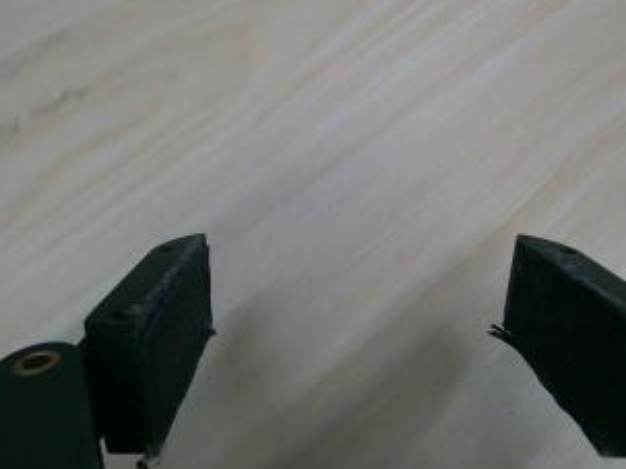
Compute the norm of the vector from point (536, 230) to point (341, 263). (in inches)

2.3 inches

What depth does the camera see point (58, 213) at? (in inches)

5.2 inches

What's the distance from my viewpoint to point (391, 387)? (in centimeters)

11.4 centimeters

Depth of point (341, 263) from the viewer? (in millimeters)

126 millimeters

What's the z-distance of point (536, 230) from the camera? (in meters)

0.130 meters

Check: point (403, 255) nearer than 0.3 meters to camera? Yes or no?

yes

